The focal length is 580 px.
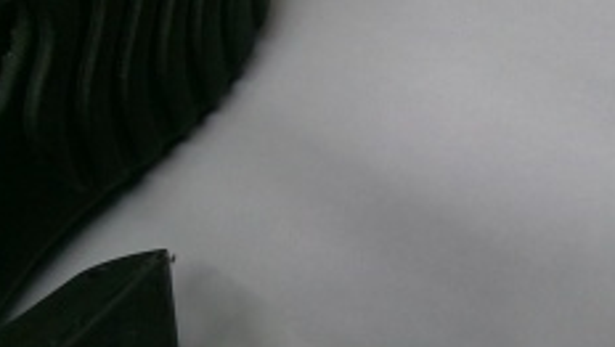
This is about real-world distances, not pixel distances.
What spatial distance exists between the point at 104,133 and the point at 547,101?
0.089 m

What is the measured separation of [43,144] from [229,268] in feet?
0.122

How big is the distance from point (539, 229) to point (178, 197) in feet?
0.236

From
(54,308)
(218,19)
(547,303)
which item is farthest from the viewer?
(218,19)

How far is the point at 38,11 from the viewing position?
0.324ft

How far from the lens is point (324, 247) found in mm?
111

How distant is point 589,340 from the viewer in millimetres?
94

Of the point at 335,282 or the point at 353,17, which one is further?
the point at 353,17

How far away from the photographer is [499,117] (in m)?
0.121

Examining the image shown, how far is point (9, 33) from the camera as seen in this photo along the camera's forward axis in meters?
0.098

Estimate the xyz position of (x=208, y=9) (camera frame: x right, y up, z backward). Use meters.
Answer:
(-0.019, 0.032, -0.122)

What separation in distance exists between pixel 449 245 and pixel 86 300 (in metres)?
0.064

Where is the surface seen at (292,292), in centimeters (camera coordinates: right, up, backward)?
(-0.2, -2.2, -10.7)

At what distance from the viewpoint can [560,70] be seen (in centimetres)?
12.6

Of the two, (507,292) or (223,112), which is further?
(223,112)

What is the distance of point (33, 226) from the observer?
107 mm

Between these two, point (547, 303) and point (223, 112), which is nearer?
point (547, 303)

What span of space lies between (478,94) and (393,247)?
0.136 ft

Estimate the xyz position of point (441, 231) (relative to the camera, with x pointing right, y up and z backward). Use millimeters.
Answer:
(26, -11, -109)

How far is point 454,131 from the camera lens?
0.121 metres

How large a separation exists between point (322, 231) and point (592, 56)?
0.074m

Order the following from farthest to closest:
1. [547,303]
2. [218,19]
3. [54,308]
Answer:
[218,19] → [547,303] → [54,308]

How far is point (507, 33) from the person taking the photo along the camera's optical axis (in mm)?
133
